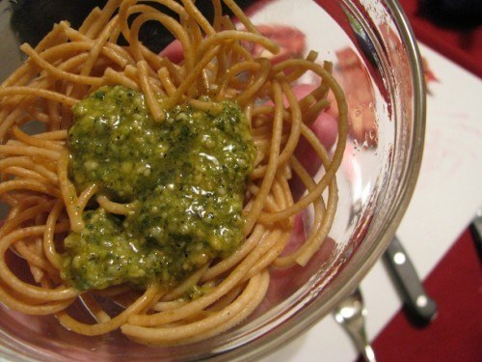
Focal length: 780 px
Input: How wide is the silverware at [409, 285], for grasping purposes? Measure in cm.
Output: Roughly 1.7 cm.
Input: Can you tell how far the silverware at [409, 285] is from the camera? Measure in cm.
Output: Roughly 56.1 cm.
